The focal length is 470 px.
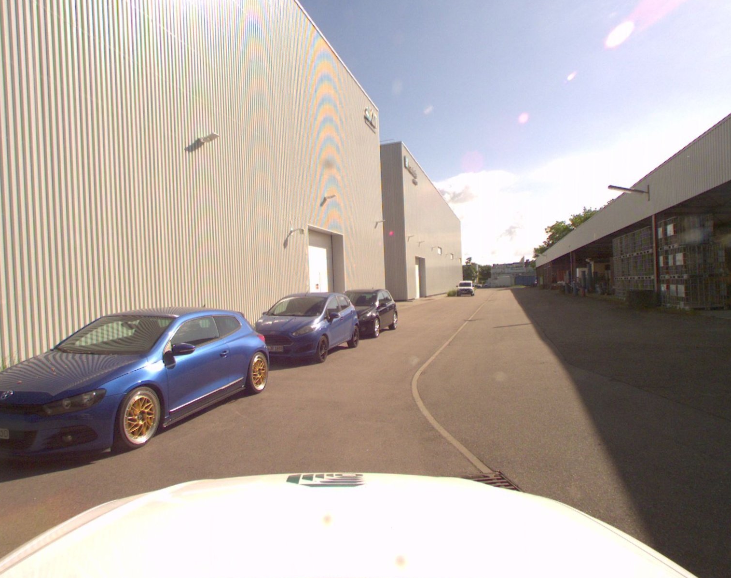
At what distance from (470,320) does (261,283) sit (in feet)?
30.6

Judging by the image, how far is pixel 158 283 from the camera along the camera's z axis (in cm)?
1168

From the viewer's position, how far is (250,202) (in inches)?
647

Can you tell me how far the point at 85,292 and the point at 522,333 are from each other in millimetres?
11397

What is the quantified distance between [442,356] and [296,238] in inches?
448

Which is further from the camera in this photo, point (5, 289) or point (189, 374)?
point (5, 289)

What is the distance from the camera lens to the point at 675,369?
24.7 feet

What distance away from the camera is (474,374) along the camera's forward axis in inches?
318

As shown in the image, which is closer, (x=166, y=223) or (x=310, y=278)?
(x=166, y=223)

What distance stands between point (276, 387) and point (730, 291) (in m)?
17.5

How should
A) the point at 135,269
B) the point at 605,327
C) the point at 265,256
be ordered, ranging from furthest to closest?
the point at 265,256
the point at 605,327
the point at 135,269

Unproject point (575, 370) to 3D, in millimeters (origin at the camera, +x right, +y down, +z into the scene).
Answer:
(3247, 1269, 7762)

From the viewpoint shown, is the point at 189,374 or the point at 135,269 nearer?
the point at 189,374

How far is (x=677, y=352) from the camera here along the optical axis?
8945mm

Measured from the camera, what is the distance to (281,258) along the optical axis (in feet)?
61.2

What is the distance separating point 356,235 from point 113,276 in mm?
19460

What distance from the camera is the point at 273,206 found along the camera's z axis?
18178 millimetres

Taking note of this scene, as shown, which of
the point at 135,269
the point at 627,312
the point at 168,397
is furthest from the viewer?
the point at 627,312

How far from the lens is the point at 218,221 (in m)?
14.5

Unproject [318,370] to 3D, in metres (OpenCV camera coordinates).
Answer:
(-0.97, 1.55, 8.93)

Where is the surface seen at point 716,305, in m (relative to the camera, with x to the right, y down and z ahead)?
(11.96, 0.59, 17.57)

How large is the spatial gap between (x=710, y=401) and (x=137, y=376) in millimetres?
6229

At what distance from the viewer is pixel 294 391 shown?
23.5ft
